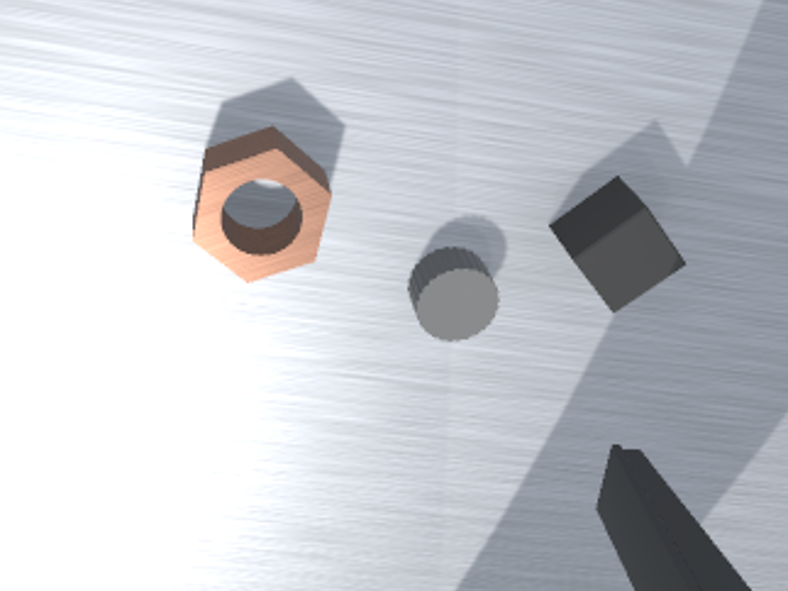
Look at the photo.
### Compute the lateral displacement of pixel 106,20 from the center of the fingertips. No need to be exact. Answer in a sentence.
That's 5 cm to the left.

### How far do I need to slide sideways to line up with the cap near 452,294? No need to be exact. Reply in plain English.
6 cm to the right to line up with the cap near 452,294.

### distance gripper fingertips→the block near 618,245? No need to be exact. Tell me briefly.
approx 18 cm

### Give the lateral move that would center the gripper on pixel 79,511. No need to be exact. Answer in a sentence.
That's 7 cm to the left.

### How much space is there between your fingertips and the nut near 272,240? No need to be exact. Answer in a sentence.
It measures 16 cm.

